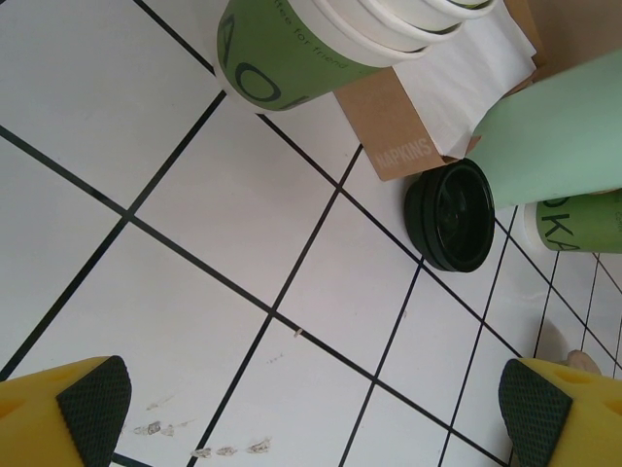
Q1. Find the depth of the brown box at <398, 146>.
Options: 268 mm | 71 mm | 110 mm | 172 mm
A1. 268 mm

Q2. Estimate the real-world distance between the spot at pixel <524, 178> and the brown box at <398, 146>.
Options: 71 mm | 131 mm
A2. 131 mm

Q3. depth of the takeout coffee at <573, 222>
Options: 629 mm | 369 mm | 216 mm | 1073 mm
A3. 369 mm

Q4. What's nearer the camera in this picture, the spot at pixel <209, 167> or the mint holder at <559, 136>?
Options: the spot at pixel <209, 167> | the mint holder at <559, 136>
A4. the spot at pixel <209, 167>

